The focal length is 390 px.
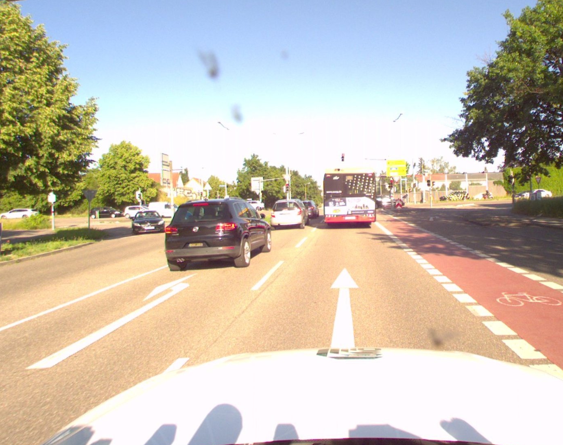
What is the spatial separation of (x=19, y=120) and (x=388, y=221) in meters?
18.2

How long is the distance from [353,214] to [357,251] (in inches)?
309

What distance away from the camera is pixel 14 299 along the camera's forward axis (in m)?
8.18

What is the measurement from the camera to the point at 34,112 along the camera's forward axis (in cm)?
1641

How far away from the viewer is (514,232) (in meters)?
14.8

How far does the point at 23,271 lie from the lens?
1241 centimetres

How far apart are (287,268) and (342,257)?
72.4 inches

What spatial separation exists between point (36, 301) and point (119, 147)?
69137 millimetres

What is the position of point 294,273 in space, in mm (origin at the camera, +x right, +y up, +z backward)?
(333, -1048, -8387)

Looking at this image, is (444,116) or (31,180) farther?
(444,116)

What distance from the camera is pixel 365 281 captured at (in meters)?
7.20

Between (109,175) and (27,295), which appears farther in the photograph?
(109,175)

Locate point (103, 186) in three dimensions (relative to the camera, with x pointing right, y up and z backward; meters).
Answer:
(-27.95, 6.03, -69.11)

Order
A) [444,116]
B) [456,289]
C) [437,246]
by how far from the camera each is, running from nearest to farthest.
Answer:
[456,289]
[437,246]
[444,116]

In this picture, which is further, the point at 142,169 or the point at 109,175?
the point at 142,169

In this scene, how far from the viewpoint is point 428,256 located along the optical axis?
9.85 m

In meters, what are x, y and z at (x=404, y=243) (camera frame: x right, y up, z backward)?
(4.09, -0.71, -12.53)

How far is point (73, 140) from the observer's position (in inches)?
676

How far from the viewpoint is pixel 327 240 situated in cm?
1434

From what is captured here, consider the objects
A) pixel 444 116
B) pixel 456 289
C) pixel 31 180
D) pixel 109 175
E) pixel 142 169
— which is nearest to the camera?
pixel 456 289

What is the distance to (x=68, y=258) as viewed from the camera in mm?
14825

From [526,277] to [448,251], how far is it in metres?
3.70

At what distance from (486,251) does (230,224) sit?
6854 mm
